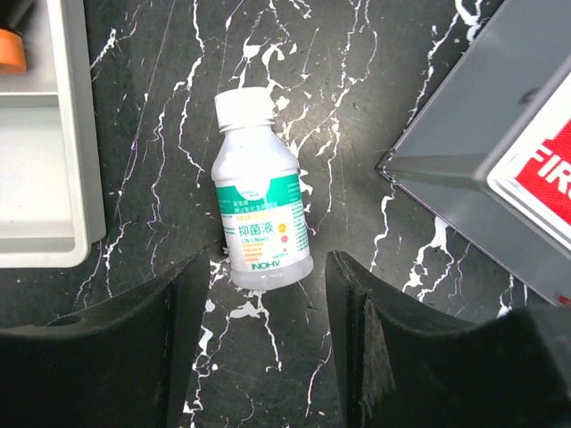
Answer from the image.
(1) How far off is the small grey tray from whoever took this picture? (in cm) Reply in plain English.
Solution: 21.3 cm from the camera.
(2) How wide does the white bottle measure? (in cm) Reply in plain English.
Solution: roughly 4.0 cm
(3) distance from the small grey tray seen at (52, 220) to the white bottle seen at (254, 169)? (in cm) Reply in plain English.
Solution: Close to 13.9 cm.
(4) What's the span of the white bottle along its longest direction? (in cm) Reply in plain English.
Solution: Roughly 9.9 cm at its longest.
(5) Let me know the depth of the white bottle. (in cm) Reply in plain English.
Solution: It's roughly 16.7 cm from the lens.
